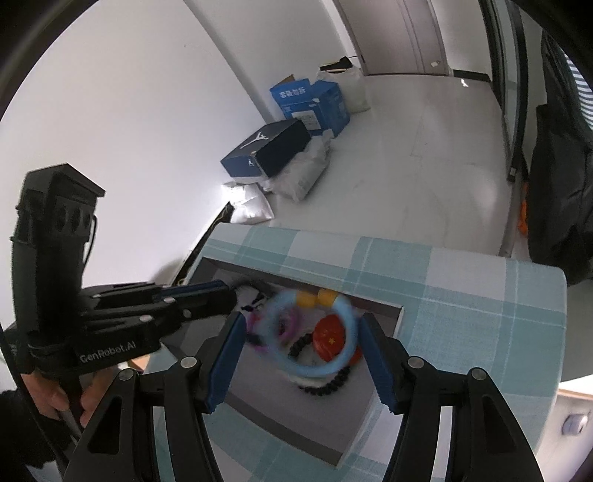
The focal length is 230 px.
The estimated depth of the red disc at <329, 337> from the camera is 6.2 inches.
Pixel <180, 218> has a depth from the camera of 34.7 inches.
Measured from the camera, the tray at <321, 423> is 5.5 inches away.
The segment joining the red disc at <329, 337> and the tray at <321, 423> has a length of 2.8 inches.
